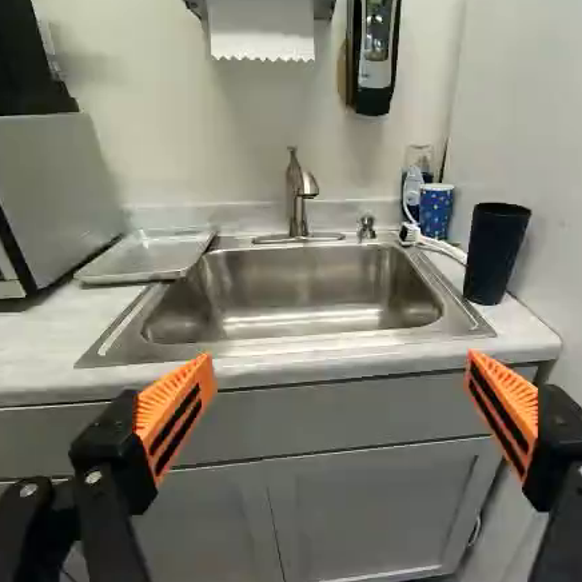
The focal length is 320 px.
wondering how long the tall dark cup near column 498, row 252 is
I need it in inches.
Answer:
7.2in
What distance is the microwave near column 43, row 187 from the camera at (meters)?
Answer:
0.607m
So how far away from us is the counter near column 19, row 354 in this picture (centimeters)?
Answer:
47.6cm
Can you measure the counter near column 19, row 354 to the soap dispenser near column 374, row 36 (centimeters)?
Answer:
90.8cm
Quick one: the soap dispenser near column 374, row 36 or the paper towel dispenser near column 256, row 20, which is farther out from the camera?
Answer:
The soap dispenser
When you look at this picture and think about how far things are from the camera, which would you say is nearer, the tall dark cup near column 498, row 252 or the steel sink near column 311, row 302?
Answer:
The tall dark cup
